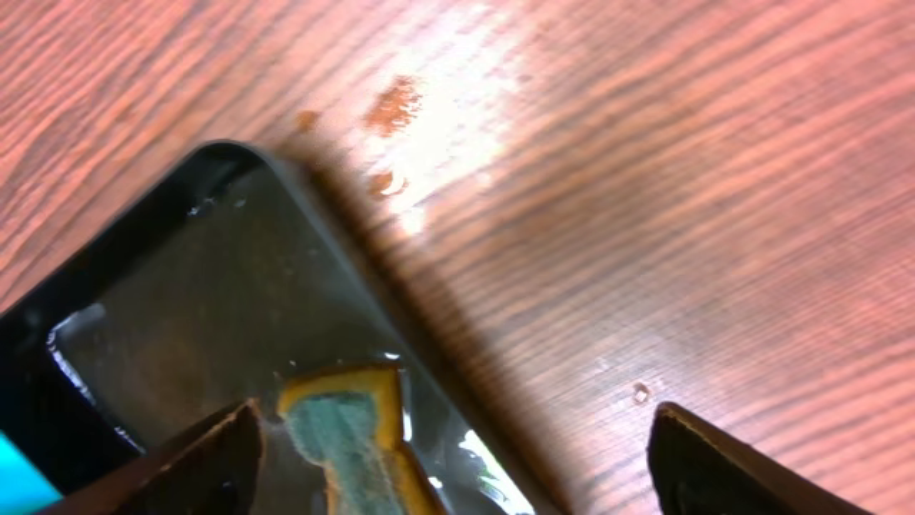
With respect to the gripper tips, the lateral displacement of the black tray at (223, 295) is 11 cm to the left.
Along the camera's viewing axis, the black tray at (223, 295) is 22 cm out.
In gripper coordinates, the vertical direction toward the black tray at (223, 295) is down.
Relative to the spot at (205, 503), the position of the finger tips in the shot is higher.
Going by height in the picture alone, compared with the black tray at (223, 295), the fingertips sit lower.
